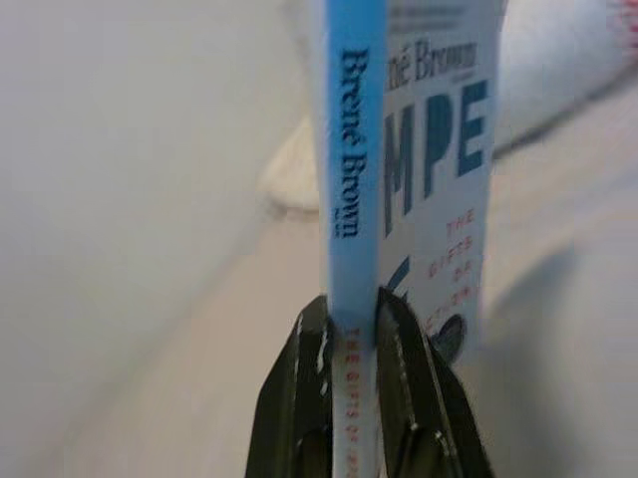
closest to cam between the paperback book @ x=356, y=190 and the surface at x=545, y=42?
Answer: The paperback book @ x=356, y=190.
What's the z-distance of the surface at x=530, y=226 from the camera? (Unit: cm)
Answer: Approximately 31 cm.
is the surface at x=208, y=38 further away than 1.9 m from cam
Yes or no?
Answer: No.
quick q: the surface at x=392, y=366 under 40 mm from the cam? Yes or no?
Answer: No.
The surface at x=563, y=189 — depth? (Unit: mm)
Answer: Approximately 320 mm.
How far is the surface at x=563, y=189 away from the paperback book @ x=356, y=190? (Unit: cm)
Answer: Approximately 30 cm.
